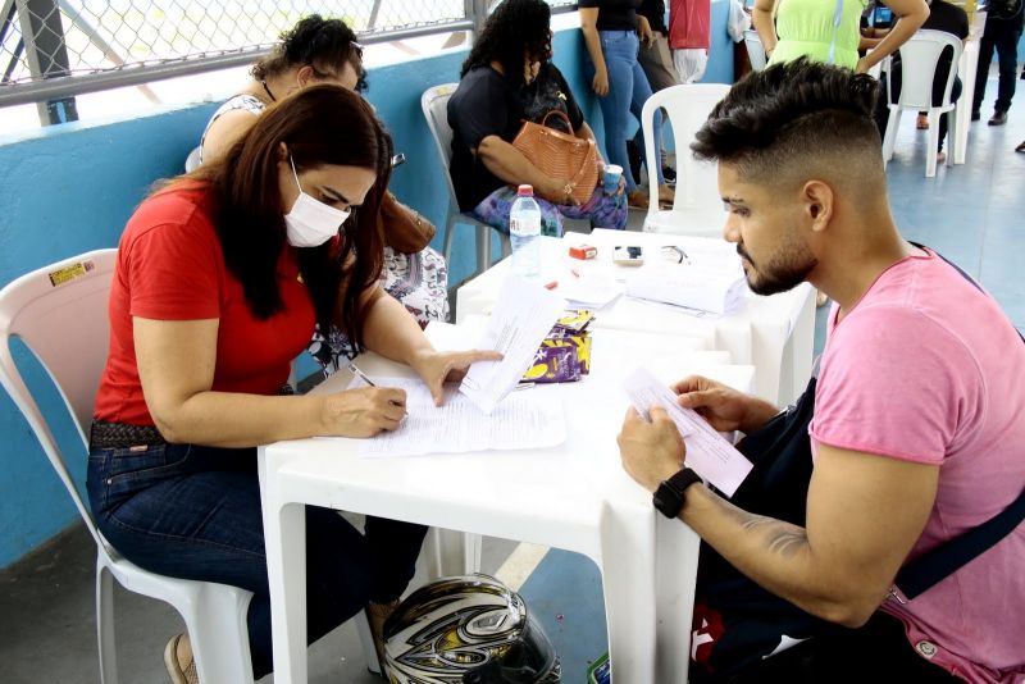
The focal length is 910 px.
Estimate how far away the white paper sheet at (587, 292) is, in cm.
216.8
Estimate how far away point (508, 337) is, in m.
1.557
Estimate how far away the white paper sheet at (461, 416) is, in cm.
145.6
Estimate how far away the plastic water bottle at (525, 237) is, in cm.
310.6
